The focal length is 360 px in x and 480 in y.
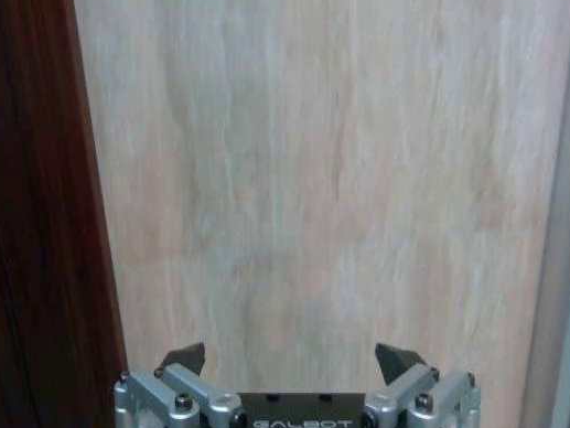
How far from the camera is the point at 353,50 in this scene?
35.7 centimetres

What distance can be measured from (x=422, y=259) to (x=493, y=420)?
0.648 ft

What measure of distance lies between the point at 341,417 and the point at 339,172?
269 mm

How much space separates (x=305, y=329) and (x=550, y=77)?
0.321 m

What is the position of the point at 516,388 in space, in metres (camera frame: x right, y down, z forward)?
(0.283, 0.161, 0.438)

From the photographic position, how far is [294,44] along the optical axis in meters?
0.353

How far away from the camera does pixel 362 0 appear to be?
1.148 ft

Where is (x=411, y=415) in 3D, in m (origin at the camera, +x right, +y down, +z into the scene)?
(0.044, 0.052, 0.123)

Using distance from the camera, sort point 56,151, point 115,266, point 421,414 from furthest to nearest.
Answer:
point 115,266, point 56,151, point 421,414

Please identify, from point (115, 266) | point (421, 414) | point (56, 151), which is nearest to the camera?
point (421, 414)

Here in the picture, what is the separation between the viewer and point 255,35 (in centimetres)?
34.9

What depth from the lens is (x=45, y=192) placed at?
348 millimetres

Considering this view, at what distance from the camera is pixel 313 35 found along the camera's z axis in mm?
352

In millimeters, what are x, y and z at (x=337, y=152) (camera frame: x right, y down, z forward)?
(54, -47, 374)

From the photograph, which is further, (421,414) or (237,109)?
(237,109)

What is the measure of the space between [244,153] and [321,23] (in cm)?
12.0

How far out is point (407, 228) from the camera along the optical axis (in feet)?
1.296

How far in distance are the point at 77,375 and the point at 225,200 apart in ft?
0.747

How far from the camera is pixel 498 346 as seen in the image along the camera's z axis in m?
0.429

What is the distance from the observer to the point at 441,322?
419 mm

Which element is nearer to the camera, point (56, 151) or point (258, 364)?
point (56, 151)

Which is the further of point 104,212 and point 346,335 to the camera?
point 346,335

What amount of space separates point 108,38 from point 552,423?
568 mm
